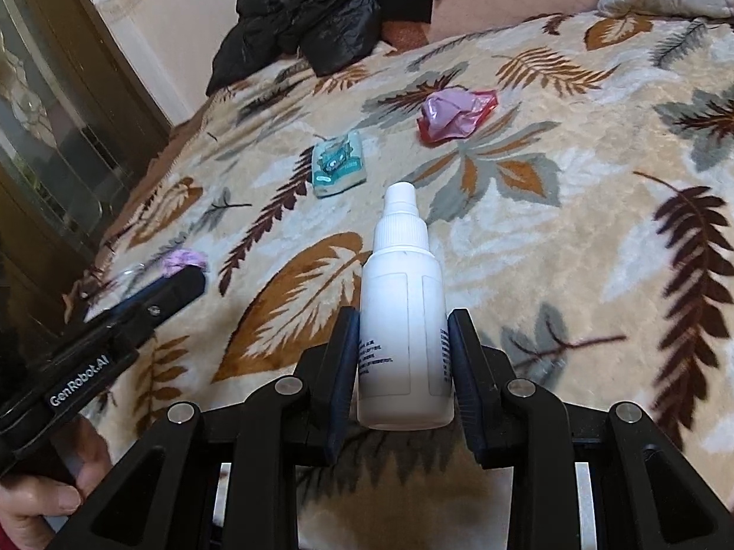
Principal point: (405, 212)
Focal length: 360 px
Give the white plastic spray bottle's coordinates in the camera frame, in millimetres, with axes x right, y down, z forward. [1, 29, 104]
